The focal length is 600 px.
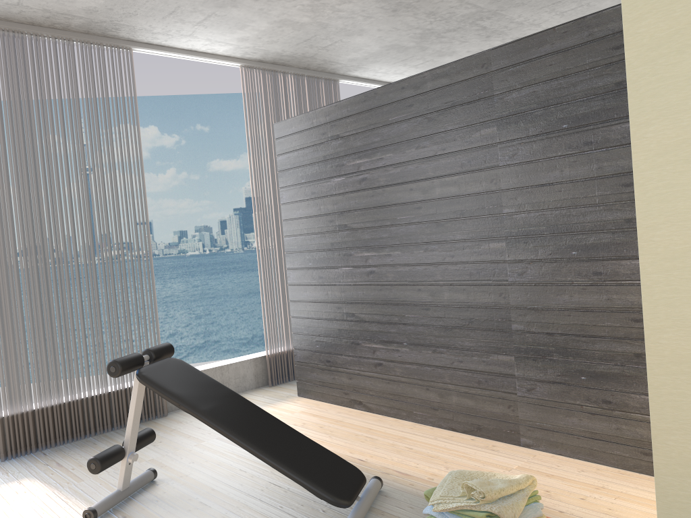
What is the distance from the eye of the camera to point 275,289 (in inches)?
204

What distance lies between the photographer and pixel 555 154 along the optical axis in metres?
2.95

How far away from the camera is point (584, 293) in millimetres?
2904

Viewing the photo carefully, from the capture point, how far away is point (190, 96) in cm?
3271

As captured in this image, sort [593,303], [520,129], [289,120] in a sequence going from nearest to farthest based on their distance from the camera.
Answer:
[593,303] → [520,129] → [289,120]

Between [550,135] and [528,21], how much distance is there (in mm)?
2121

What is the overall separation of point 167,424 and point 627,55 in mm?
3686

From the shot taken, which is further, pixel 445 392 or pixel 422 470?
pixel 445 392

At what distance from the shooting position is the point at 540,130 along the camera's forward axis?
3.00m

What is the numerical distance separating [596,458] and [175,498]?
2083mm

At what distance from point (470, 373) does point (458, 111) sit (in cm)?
150

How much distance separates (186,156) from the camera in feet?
107

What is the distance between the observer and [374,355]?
4030 millimetres

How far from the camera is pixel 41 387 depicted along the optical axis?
3899 mm

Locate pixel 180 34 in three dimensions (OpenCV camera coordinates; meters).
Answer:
(-1.18, -1.61, 4.28)

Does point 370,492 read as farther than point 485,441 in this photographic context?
No

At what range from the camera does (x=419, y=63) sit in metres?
5.55

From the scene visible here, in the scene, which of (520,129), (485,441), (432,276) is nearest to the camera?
(520,129)

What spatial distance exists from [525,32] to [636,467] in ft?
11.6

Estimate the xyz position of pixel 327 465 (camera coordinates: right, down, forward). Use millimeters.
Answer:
(-80, 926, 2679)

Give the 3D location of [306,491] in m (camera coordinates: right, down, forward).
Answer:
(-0.19, 1.13, 2.90)

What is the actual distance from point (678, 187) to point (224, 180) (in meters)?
32.6

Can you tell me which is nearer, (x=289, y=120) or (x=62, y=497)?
(x=62, y=497)
